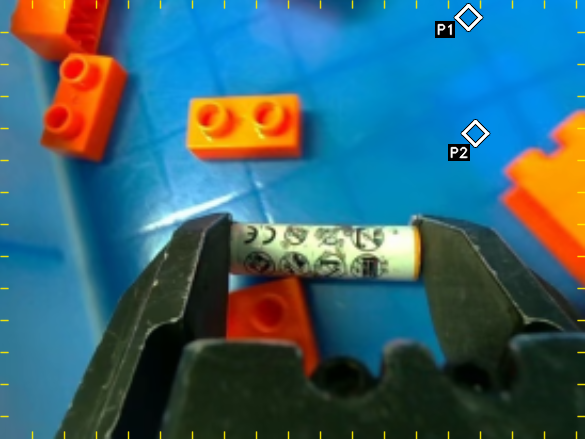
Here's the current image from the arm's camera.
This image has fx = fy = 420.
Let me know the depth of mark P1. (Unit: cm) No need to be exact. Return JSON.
{"estimate_cm": 13}
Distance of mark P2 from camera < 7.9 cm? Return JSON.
{"estimate": false}
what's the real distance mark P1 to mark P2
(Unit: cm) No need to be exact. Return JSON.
{"estimate_cm": 4}
